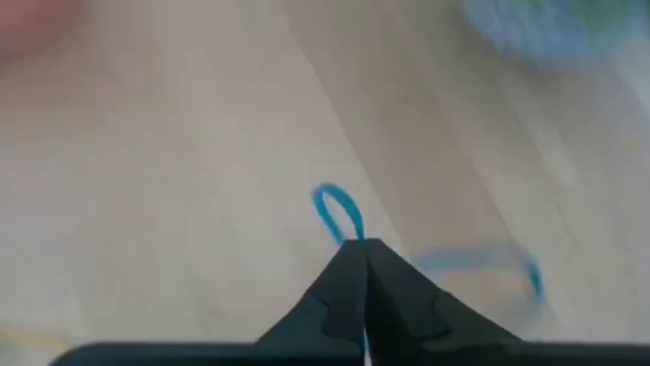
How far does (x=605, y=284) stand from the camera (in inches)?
7.23

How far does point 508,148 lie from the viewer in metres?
0.200

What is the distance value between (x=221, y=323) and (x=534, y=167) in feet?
0.527

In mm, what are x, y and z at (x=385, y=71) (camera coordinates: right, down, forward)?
(30, -55, 210)

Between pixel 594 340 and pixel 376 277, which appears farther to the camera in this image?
pixel 594 340

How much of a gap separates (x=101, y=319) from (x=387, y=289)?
0.150 meters

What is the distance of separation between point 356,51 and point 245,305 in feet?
0.441

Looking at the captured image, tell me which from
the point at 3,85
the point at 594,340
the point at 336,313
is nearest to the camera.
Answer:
the point at 336,313

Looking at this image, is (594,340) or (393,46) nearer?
(594,340)

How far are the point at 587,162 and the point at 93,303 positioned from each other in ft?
0.773

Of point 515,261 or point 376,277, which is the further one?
point 515,261

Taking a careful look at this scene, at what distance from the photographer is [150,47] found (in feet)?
0.688

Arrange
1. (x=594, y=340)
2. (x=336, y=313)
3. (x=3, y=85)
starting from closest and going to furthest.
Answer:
(x=336, y=313)
(x=594, y=340)
(x=3, y=85)

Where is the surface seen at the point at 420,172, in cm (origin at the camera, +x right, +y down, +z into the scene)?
(4.5, -0.5, 19.6)

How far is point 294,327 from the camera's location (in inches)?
2.45

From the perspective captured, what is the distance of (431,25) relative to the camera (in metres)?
0.217

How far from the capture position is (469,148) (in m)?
0.199

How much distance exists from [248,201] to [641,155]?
18.9 centimetres

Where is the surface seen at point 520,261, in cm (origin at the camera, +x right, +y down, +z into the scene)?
(8.8, 3.5, 18.5)

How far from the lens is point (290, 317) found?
66 millimetres

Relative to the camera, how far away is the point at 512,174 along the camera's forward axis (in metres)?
0.197

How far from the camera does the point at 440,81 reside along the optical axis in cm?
20.9

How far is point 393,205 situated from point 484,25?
9.4cm
